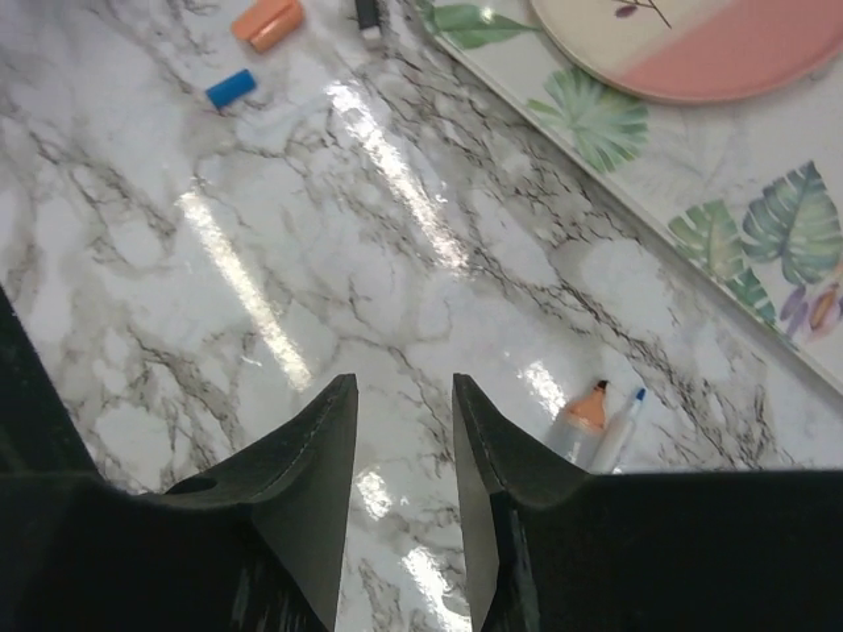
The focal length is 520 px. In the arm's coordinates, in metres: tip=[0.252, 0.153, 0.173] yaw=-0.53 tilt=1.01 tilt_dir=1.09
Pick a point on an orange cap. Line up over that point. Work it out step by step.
Orange cap: pixel (270, 20)
Where the gripper would land: (435, 387)
Gap right in the picture: about -0.099 m
Gap up in the picture: about 0.226 m
Picture right, in the arm's axes = (cos(yaw), sin(yaw)) = (cos(-0.53), sin(-0.53)) = (0.863, -0.506)
Picture up, in the arm's axes = (-sin(yaw), cos(yaw)) = (0.506, 0.863)
Move = gap right * picture right + gap up * picture up = -0.099 * (0.863, -0.506) + 0.226 * (0.506, 0.863) = (0.029, 0.245) m
Goal = tip + move = (0.252, 0.153) + (0.029, 0.245) = (0.281, 0.398) m
Length of the move = sqrt(0.029^2 + 0.245^2) = 0.247 m
Lined up already (within 0.02 m)? 0.247 >= 0.02, so no
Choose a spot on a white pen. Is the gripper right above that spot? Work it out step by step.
White pen: pixel (622, 427)
Where the gripper would land: (435, 387)
Gap right in the picture: about 0.104 m
Gap up in the picture: about -0.023 m
Picture right, in the arm's axes = (cos(yaw), sin(yaw)) = (cos(-0.53), sin(-0.53)) = (0.863, -0.506)
Picture up, in the arm's axes = (-sin(yaw), cos(yaw)) = (0.506, 0.863)
Move = gap right * picture right + gap up * picture up = 0.104 * (0.863, -0.506) + (-0.023) * (0.506, 0.863) = (0.078, -0.072) m
Goal = tip + move = (0.252, 0.153) + (0.078, -0.072) = (0.330, 0.081) m
Length of the move = sqrt(0.078^2 + (-0.072)^2) = 0.106 m
Lined up (within 0.02 m)? 0.106 >= 0.02, so no
